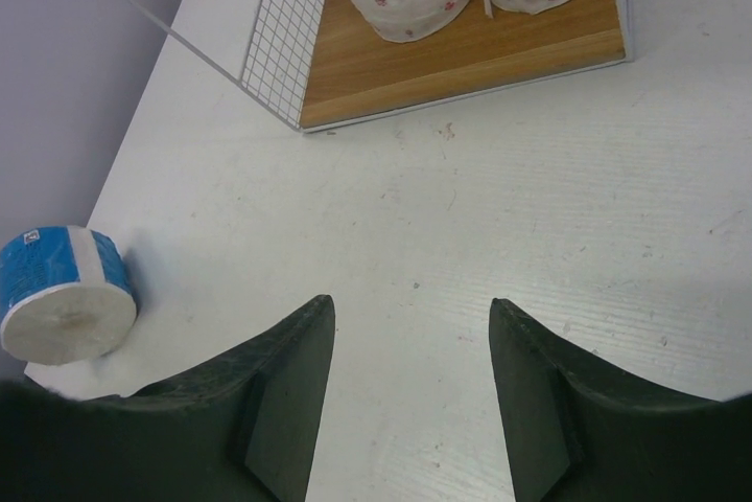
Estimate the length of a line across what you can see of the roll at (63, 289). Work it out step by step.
Physical span ≈ 13.9 cm
Opposite edges: (54, 227), (74, 360)
Apparent span = sqrt((74 - 54)^2 + (360 - 227)^2) = 134 px
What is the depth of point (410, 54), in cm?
39.5
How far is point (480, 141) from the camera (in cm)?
35.0
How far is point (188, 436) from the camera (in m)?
0.06
